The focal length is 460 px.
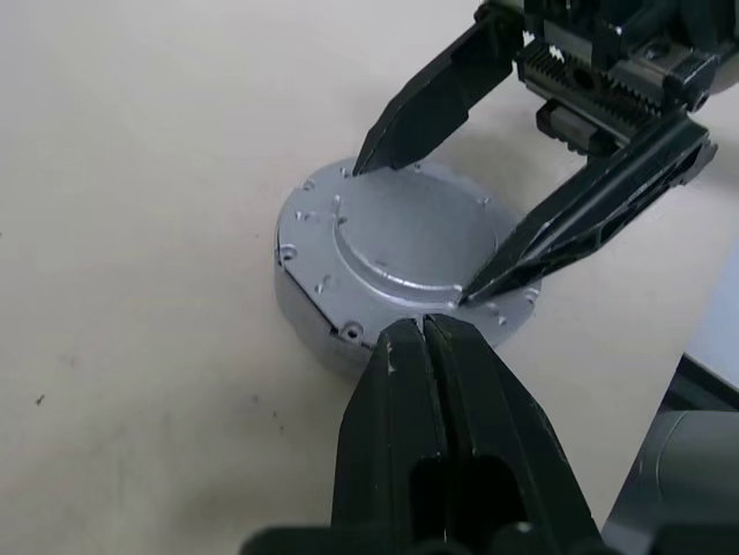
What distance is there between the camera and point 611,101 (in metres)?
0.128

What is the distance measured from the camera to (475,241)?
0.149m

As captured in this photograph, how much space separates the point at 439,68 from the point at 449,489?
0.136 m

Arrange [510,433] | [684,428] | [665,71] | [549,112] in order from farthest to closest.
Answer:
[684,428] > [549,112] > [665,71] > [510,433]

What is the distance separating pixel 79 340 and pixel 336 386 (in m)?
0.079

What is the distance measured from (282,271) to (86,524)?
8.0 centimetres

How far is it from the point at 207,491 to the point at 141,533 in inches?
0.67

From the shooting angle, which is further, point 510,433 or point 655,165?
point 655,165

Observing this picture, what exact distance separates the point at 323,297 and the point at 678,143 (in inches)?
3.90

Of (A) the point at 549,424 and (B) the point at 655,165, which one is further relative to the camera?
(B) the point at 655,165

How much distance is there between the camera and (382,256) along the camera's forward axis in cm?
13.6

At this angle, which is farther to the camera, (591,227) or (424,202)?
(424,202)

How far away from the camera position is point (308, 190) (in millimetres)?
151

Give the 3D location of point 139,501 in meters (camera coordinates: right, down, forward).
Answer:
(-0.058, 0.056, 0.114)

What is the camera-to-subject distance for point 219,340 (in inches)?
5.70

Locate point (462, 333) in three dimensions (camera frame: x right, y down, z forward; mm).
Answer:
(17, 10, 83)

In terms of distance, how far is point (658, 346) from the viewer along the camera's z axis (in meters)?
0.180

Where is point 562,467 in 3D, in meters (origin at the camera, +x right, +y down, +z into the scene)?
(0.026, 0.025, 0.061)

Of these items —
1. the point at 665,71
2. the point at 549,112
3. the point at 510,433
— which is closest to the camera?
the point at 510,433

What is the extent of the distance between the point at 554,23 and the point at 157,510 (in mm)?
167

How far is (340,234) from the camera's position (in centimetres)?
13.8

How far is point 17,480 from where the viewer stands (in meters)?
0.112

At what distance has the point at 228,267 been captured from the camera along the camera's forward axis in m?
0.162
